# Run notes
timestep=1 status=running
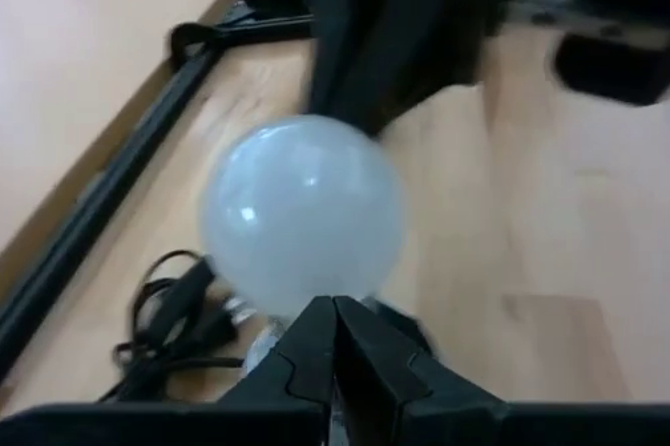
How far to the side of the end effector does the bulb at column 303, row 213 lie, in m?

Left 0.007 m.

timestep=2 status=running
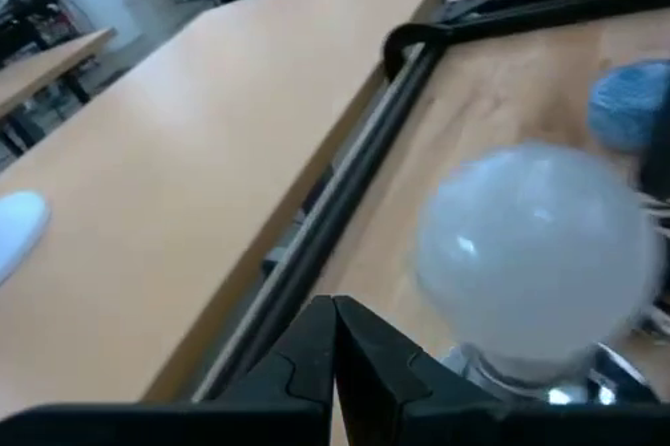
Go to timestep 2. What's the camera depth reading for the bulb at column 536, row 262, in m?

0.102 m.

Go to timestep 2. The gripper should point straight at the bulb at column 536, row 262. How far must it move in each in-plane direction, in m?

Right 0.048 m, up 0.015 m.

